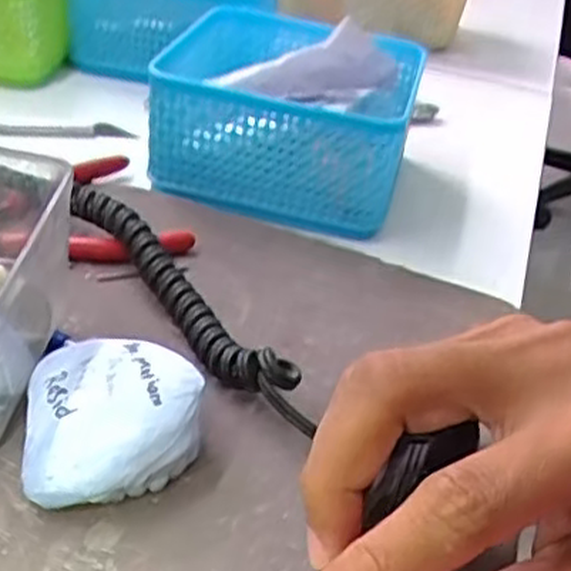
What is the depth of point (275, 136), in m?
0.408
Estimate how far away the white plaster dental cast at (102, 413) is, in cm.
26.9
